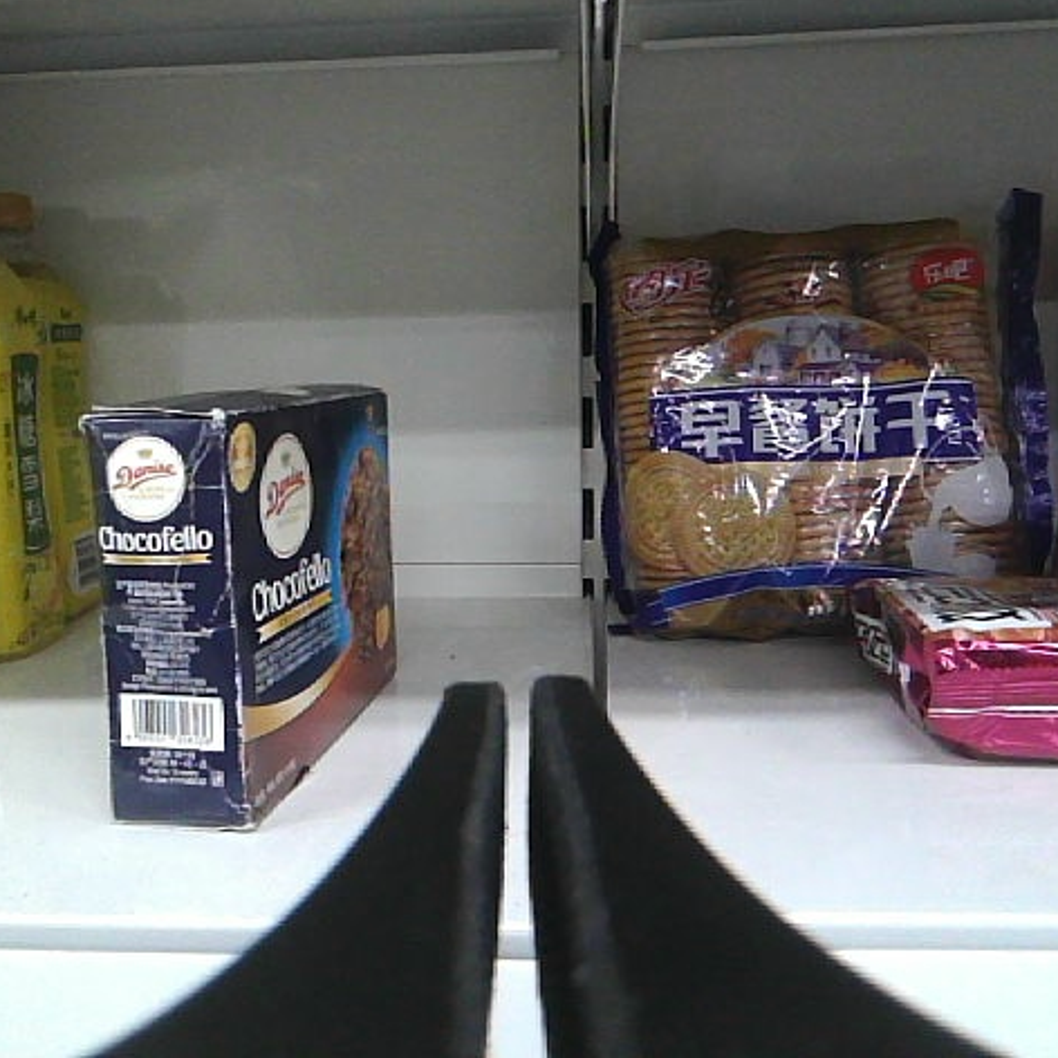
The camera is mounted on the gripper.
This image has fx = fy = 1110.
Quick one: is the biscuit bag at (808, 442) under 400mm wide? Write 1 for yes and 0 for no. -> 1
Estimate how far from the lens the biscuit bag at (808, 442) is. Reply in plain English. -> The biscuit bag at (808, 442) is at a depth of 484mm.
